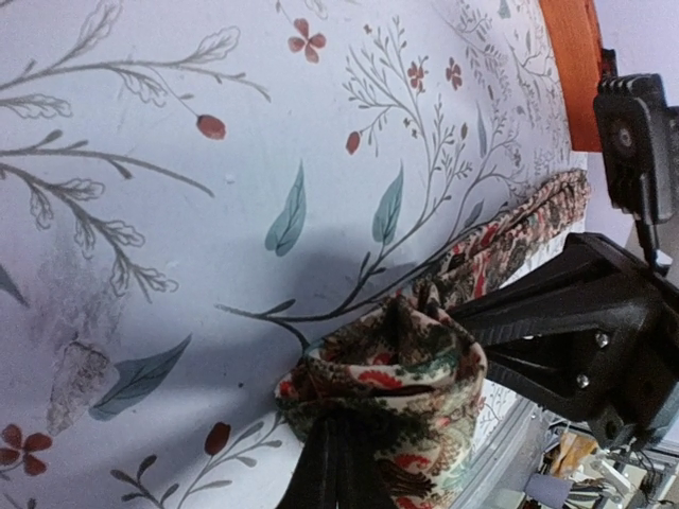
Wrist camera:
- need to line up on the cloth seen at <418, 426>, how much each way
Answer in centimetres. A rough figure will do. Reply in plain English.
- The lateral and vertical move bringing the gripper in line with the cloth seen at <418, 426> is 2 cm to the right and 1 cm up.
